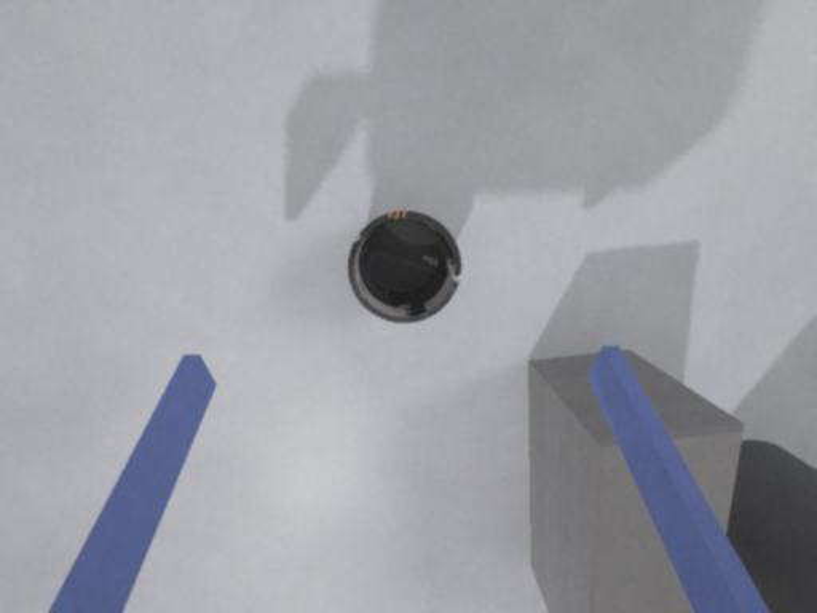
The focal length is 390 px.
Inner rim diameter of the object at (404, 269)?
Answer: About 1.3 inches.
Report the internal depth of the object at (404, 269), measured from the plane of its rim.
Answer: About 1.0 inches.
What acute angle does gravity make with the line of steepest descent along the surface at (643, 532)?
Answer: About 90 degrees.
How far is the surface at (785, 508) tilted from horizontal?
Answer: About 89 degrees.
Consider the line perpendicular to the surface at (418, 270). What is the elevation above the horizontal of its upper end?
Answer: About 90 degrees.
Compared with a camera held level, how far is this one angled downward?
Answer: About 74 degrees.
